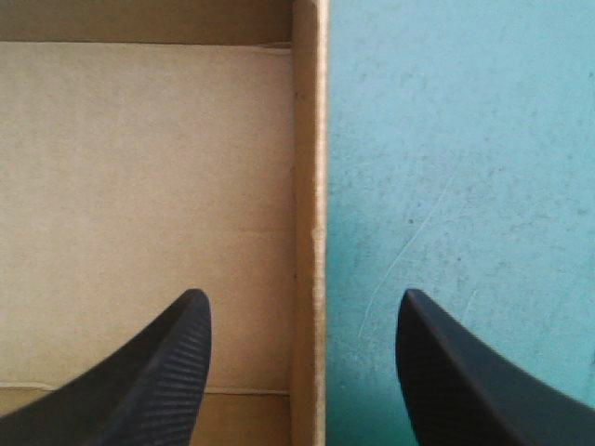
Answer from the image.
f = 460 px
Do I correct left or right to get aligned with the box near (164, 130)? Answer: Left.
How far into the scene is the teal-green cover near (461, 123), counting from the camera? Answer: ~9.2 inches.
wrist camera vertical offset from the tool axis to the box Answer: Up: 1.0 inches.
How much left-right adjustment before the fingers are lined up with the teal-green cover? Answer: Right: 3.2 inches.
up or down, tool frame, gripper line to the teal-green cover, how far Answer: Up: 1.1 inches.
